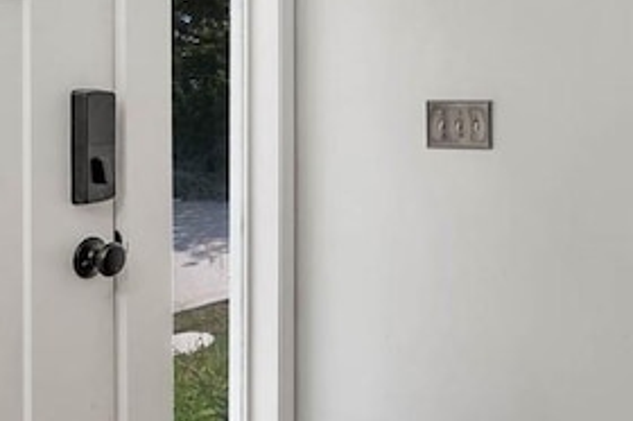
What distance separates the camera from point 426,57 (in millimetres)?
1561

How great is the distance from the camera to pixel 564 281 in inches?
59.0

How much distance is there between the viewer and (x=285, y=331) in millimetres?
1754

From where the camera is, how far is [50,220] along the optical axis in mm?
1019

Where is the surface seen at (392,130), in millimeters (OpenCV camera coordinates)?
(185, -192, 1619)

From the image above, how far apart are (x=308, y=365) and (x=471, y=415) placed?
1.39 ft

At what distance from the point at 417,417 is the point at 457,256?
0.40 meters

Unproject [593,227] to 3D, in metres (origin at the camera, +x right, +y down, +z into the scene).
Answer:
(0.61, 0.04, 1.45)

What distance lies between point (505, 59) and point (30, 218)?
1002 mm

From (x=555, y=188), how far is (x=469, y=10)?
0.45 meters

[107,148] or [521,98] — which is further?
[521,98]

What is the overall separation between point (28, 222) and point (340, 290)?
2.90 feet

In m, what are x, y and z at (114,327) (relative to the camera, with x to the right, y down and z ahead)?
(-0.30, 0.18, 1.15)

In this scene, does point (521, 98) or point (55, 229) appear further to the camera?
point (521, 98)

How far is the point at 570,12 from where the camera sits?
1.41 meters

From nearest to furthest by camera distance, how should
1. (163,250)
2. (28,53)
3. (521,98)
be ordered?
(28,53), (163,250), (521,98)

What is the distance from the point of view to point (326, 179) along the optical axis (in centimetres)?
171

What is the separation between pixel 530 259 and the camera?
4.99 feet

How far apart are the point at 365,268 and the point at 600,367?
0.59m

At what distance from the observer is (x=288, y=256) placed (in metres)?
1.73

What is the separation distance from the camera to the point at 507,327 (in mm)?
1566

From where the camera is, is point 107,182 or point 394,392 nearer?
point 107,182

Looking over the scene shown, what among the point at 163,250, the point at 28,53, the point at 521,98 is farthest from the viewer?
the point at 521,98
